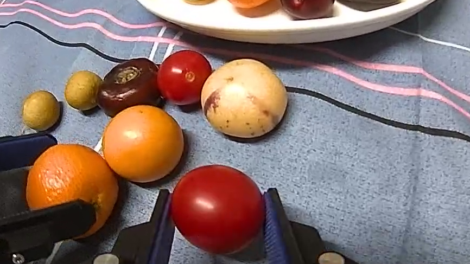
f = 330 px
<question>Can you estimate how wide the red tomato at (217, 208) actually is in millimeters?</question>
<answer>32 mm</answer>
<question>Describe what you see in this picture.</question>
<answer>Two gripper fingers are around a shiny red tomato, with oranges, a smaller red tomato, a pale yellow round fruit and other small round items nearby on a blue striped cloth.</answer>
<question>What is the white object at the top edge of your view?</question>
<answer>It is a white dish with some items on it.</answer>
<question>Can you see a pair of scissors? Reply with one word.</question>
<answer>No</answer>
